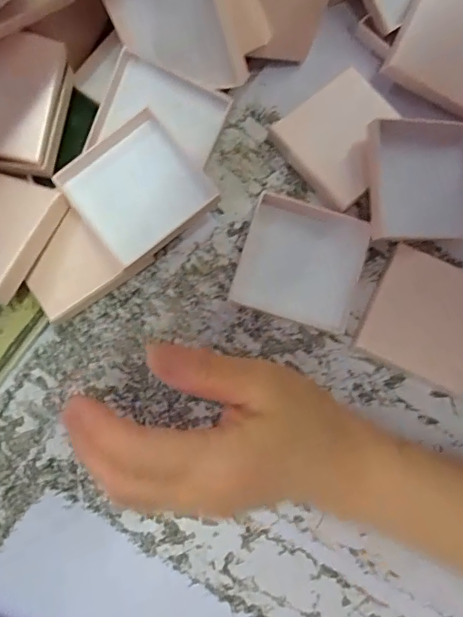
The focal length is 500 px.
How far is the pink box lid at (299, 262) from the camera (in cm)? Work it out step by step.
Edge pixels: (244, 242), (360, 277)
Actual size ~ 7.8 cm
Size in the image = sqrt((360 - 244)**2 + (277 - 242)**2) = 121 px
Distance from the camera = focal length * actual size / size in the image = 500 * 7.8 / 121 = 32.2 cm
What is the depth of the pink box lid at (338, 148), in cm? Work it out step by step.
Edge pixels: (300, 176), (382, 96)
Actual size ~ 7.7 cm
Size in the image = sqrt((382 - 300)**2 + (176 - 96)**2) = 115 px
Distance from the camera = focal length * actual size / size in the image = 500 * 7.7 / 115 = 33.5 cm
